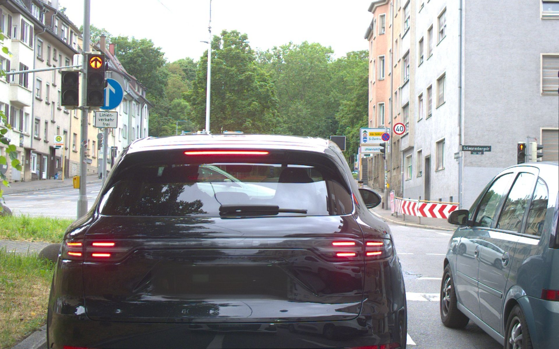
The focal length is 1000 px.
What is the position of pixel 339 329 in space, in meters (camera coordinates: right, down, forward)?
(0.30, 0.76, 4.83)

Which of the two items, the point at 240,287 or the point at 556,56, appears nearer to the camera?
the point at 240,287

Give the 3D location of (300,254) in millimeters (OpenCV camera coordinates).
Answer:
(115, 412, 4960)

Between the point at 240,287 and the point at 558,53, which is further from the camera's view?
the point at 558,53

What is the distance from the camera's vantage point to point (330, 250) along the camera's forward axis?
195 inches

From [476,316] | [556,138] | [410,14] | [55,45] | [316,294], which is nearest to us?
[316,294]

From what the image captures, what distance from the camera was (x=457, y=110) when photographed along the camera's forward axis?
39624 millimetres

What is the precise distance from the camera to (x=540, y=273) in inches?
264

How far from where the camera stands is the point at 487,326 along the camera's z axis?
311 inches

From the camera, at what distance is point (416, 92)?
51670 millimetres

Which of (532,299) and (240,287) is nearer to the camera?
(240,287)

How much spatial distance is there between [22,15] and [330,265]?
2577 inches

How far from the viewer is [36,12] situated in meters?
68.3

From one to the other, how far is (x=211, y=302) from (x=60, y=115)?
7606 centimetres

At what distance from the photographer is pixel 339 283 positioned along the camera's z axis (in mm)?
4854

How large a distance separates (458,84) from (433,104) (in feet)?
21.3

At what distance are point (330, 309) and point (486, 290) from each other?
10.5 ft

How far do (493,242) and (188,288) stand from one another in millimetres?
3698

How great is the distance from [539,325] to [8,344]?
3.84 m

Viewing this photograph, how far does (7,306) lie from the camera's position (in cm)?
925

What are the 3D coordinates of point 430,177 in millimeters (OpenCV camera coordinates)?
(7230, 312, 47115)

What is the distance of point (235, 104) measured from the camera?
202 ft

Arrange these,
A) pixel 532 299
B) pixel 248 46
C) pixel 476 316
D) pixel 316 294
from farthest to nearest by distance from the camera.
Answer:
pixel 248 46, pixel 476 316, pixel 532 299, pixel 316 294
